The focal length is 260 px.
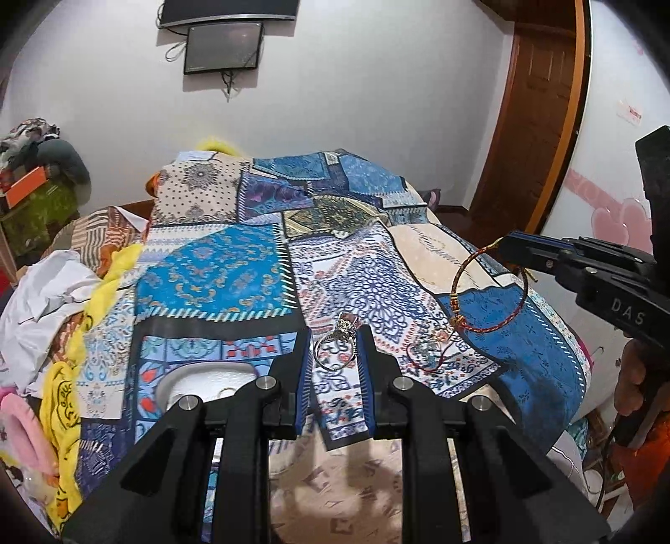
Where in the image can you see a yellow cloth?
(67,401)

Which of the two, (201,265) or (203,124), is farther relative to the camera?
(203,124)

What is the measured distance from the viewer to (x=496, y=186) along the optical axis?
69.53 inches

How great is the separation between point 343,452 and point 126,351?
0.272m

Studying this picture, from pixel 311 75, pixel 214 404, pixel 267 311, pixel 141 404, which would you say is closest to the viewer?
pixel 214 404

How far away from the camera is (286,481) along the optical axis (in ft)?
0.447

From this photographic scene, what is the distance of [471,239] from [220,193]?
6.256ft

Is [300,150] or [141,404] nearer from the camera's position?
[141,404]

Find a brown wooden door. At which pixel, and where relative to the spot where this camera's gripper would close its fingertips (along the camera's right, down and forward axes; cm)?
(532,125), offset (147.5, -111.9, 114.0)

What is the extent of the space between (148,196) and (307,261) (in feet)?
4.746

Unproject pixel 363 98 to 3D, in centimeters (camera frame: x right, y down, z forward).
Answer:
(16.9, -105.0, 132.5)

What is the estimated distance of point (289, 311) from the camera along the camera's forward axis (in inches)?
12.09

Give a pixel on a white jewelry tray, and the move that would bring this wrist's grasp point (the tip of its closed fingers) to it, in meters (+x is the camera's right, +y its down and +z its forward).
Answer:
(201, 384), offset (-0.118, 0.067, 0.058)

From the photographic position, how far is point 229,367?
0.204 m

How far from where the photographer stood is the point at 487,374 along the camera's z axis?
0.191 m

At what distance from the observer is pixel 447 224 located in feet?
6.613

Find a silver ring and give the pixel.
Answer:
(335,356)

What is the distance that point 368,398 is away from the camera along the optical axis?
0.252 feet

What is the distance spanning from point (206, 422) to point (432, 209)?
1796 millimetres

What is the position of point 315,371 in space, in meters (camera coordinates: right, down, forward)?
(-0.017, 0.087, 0.209)

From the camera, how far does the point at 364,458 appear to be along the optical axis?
0.140 meters
